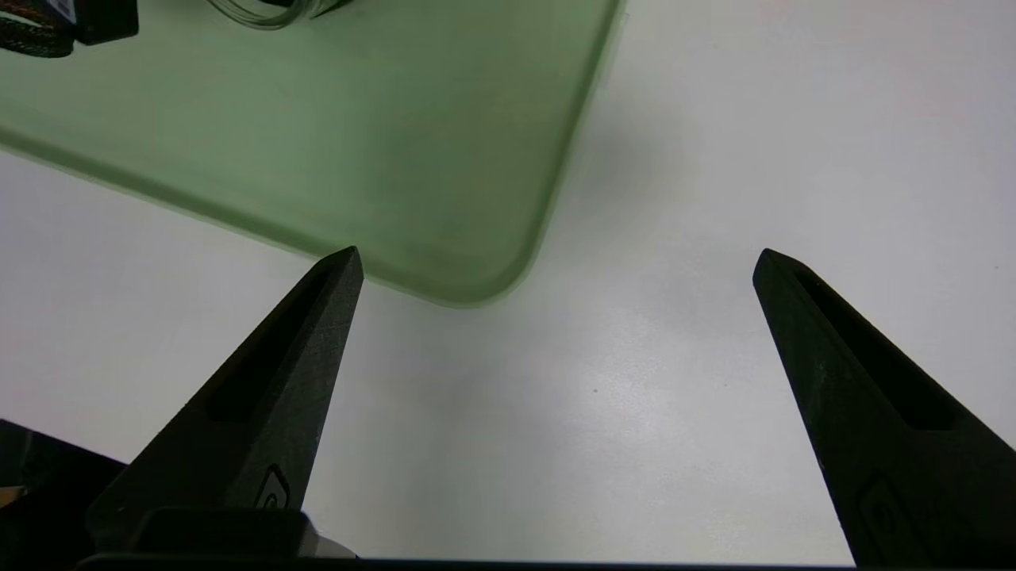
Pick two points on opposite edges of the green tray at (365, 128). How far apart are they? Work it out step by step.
Real size ~ 25.8 cm
Edge pixels: (19, 152), (567, 152)
Size in pixels = 567 - 19 = 548 px
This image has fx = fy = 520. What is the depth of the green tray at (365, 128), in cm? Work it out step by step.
Distance from the camera = focal length * real size / size in pixels = 520 * 25.8 / 548 = 24.5 cm
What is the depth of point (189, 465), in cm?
6.6
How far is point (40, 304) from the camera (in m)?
0.26
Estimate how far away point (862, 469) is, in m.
0.08
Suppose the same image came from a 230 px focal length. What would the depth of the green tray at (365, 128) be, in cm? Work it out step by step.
Distance from the camera = focal length * real size / size in pixels = 230 * 25.8 / 548 = 10.8 cm
